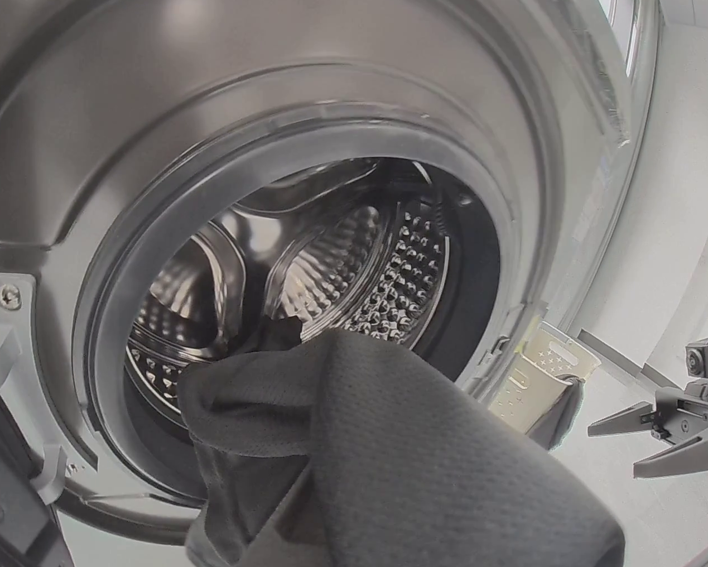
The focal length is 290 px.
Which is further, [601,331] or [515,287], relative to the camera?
[601,331]

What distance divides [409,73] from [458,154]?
2.03 inches

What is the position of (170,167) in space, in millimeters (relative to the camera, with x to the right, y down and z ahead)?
(-63, -40, 86)

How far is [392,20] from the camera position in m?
0.095

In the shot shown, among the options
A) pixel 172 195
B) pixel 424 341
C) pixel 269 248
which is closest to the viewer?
pixel 172 195

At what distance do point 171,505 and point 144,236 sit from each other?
205mm

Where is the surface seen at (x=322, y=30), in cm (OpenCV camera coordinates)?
(-1.2, -9.5, 8.7)

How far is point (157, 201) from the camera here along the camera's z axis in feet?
0.287

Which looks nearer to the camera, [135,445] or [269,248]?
[135,445]

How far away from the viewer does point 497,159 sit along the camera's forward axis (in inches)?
6.58

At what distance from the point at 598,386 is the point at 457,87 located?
76.00 inches

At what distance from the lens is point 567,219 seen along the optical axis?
0.826 feet

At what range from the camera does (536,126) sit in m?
0.166

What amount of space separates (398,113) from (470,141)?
2.17 inches

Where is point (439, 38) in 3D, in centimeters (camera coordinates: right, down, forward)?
(4.0, -11.6, 10.8)

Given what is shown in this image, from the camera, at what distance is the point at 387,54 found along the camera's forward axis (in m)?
0.103

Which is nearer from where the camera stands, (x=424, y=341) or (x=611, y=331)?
(x=424, y=341)

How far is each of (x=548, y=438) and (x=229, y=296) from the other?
2.349ft

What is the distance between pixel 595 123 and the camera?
0.199 metres

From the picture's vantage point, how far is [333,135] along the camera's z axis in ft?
0.352

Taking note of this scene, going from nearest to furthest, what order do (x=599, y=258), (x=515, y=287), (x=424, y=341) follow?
1. (x=515, y=287)
2. (x=424, y=341)
3. (x=599, y=258)

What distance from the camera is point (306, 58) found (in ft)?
0.298

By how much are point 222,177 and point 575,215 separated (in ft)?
1.083
